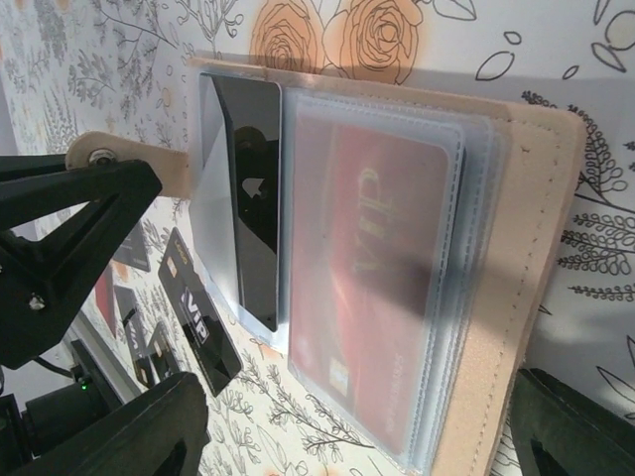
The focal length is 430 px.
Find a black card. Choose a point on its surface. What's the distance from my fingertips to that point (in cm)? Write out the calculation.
Where the fingertips would meet: at (362, 393), depth ≈ 9.5 cm
Black card: at (204, 331), depth ≈ 23.0 cm
Forward = object depth − fingertip depth = 23.0 − 9.5 = 13.5 cm
Right of the fingertips ≈ -8.3 cm
Down from the fingertips ≈ 1.5 cm
Total distance = √(forward² + right² + down²) = √(13.5² + (-8.3)² + 1.5²) = 15.9 cm
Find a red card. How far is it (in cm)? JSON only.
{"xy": [371, 176], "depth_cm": 10.3}
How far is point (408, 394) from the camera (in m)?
0.111
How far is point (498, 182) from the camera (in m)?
0.083
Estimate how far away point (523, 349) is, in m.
0.092
